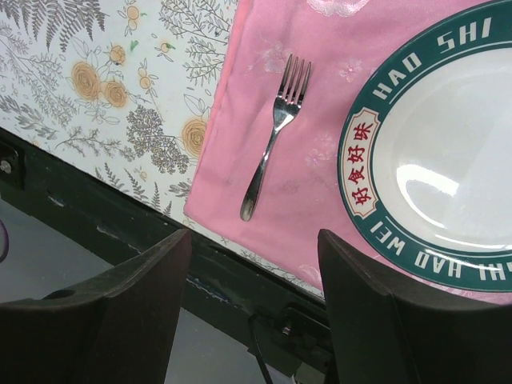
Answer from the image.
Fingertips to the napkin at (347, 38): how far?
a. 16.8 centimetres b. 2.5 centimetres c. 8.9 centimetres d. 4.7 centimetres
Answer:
a
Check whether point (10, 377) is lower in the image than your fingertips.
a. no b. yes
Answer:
b
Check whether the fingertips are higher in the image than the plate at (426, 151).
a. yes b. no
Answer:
b
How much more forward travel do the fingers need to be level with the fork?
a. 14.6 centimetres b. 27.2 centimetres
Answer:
a
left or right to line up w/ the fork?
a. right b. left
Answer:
a
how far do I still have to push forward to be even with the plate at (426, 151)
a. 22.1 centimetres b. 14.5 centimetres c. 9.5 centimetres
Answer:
c
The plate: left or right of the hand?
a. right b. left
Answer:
a
